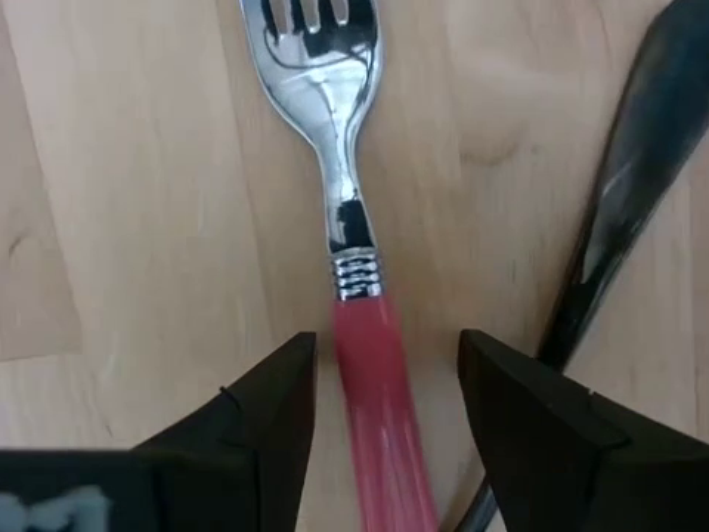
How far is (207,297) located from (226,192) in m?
0.025

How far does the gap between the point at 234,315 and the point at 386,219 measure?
0.041 meters

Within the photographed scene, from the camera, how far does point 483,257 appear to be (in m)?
0.107

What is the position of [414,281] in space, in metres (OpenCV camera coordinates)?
(0.013, 0.004, 0.108)

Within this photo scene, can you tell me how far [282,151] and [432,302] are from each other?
0.155ft

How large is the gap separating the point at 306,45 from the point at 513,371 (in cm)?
7.4

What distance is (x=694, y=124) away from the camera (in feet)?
0.331

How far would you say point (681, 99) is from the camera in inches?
3.93

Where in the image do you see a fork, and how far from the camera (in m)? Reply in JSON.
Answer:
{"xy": [347, 176], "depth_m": 0.101}

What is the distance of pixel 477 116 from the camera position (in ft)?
0.336

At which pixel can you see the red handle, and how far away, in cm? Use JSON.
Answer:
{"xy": [375, 414], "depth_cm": 10.6}

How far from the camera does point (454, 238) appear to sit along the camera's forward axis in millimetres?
107

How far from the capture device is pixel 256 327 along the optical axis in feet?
0.363

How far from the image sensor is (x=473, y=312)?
109mm

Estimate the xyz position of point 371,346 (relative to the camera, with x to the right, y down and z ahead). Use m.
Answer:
(0.004, 0.018, 0.104)

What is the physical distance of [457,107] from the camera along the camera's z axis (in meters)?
0.102

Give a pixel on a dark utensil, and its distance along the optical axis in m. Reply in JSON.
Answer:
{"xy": [649, 163], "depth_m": 0.102}
